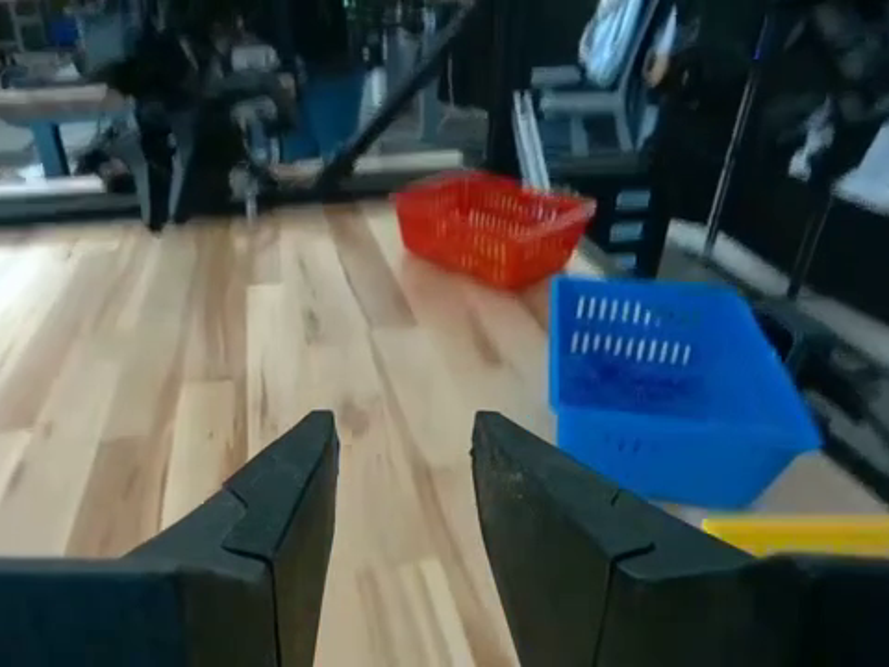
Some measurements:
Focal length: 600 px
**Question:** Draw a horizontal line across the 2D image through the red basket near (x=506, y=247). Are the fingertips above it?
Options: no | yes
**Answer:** no

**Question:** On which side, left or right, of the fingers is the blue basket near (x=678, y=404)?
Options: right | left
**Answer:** right

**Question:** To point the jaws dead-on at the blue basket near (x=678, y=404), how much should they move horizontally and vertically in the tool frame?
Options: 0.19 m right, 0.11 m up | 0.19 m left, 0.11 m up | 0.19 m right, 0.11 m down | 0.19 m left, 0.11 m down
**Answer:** 0.19 m right, 0.11 m down

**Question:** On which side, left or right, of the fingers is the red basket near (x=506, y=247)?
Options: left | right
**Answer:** right

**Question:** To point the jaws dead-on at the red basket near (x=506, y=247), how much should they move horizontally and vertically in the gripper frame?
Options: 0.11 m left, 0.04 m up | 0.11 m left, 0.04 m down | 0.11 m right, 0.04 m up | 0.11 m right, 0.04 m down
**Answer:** 0.11 m right, 0.04 m down

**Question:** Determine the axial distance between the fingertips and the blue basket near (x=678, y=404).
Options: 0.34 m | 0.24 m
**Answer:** 0.24 m

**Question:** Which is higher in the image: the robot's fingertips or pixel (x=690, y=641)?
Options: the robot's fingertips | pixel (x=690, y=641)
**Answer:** the robot's fingertips

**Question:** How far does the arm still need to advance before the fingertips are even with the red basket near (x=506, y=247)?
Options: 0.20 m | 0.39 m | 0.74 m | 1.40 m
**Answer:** 0.39 m

